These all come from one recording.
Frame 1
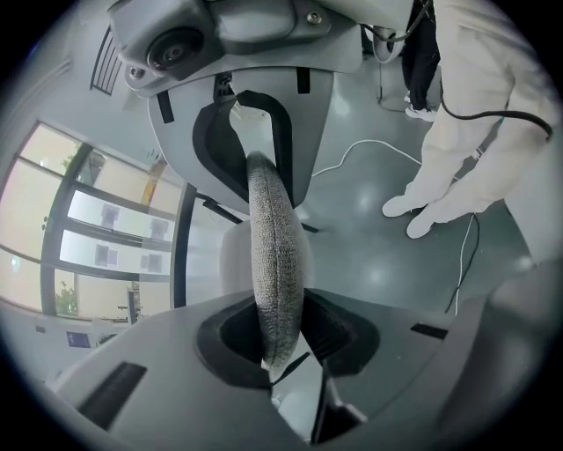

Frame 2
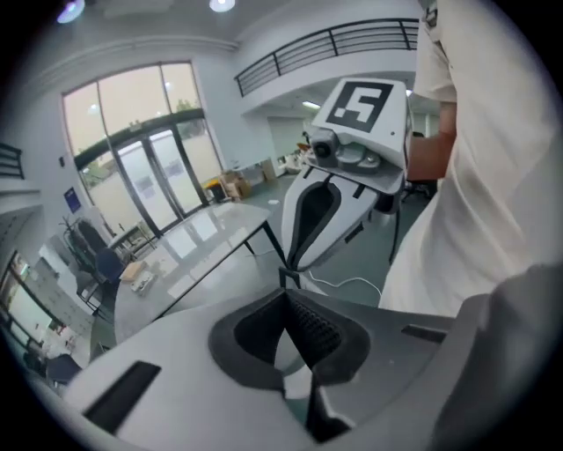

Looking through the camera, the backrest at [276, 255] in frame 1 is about three inches away.
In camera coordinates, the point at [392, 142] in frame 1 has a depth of twenty-nine inches.
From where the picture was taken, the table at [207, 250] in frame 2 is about twenty-seven inches away.
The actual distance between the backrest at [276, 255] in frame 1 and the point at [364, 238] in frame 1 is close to thirty-two inches.
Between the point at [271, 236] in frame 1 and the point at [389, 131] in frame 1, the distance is fifty-one inches.
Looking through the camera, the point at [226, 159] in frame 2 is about one hundred forty-five inches away.
